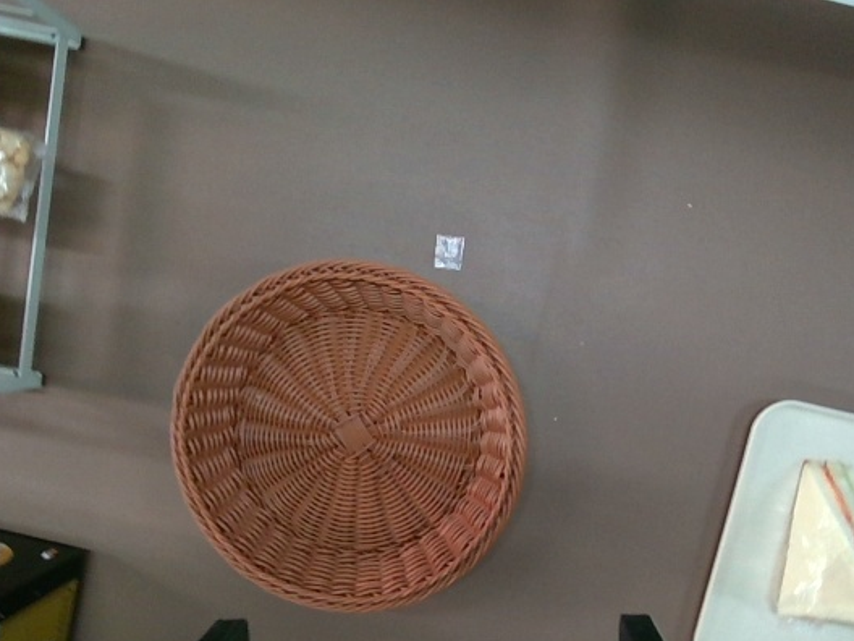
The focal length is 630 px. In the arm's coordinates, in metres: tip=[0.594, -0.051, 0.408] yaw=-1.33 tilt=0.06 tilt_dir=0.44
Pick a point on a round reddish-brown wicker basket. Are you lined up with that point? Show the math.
Round reddish-brown wicker basket: pixel (351, 432)
Going straight down, the gripper lands at: (466, 406)
Offset right in the picture ≈ -0.102 m
Offset up in the picture ≈ -0.023 m
Picture right, in the arm's axes = (cos(yaw), sin(yaw)) = (cos(-1.33), sin(-1.33)) = (0.238, -0.971)
Picture up, in the arm's axes = (-sin(yaw), cos(yaw)) = (0.971, 0.238)
Move = offset right × picture right + offset up × picture up = -0.102 × (0.238, -0.971) + (-0.023) × (0.971, 0.238) = (-0.047, 0.094) m
New position = tip + move = (0.594, -0.051) + (-0.047, 0.094) = (0.547, 0.043) m
Length of the move = √((-0.047)² + 0.094²) = 0.105 m
Lined up (within 0.02 m)? 0.105 ≥ 0.02, so no
